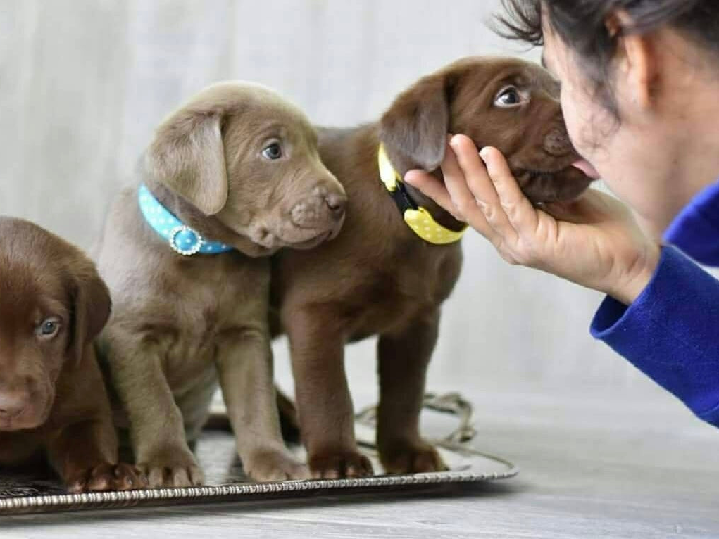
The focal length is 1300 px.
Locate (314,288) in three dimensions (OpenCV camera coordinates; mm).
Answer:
(-85, 35, 2454)

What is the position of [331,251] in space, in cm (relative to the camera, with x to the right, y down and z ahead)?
(-5, -3, 247)

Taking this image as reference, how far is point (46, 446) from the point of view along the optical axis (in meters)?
2.28

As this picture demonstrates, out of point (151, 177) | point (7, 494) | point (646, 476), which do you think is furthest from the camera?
point (646, 476)

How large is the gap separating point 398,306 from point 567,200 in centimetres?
42

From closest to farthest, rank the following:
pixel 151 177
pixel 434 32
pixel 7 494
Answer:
pixel 7 494 → pixel 151 177 → pixel 434 32

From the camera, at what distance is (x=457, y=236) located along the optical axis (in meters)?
2.49

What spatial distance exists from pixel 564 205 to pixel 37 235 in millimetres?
921

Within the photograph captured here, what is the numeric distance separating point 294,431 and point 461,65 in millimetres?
1011

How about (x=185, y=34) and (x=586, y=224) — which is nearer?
(x=586, y=224)

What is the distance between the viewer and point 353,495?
2.33m

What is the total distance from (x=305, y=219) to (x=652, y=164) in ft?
2.63

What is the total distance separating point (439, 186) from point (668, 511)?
0.77 meters

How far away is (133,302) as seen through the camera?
2.43 meters

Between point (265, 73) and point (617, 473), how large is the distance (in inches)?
106

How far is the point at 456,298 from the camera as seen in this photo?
530 cm

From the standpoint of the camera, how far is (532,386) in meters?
5.07

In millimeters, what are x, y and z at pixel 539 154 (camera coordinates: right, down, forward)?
(314, -201, 2268)

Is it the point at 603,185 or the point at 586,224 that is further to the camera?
the point at 603,185

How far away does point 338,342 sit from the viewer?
246 centimetres

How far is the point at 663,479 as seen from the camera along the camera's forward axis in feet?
9.59

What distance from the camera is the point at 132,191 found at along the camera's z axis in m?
2.62

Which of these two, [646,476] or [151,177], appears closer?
[151,177]
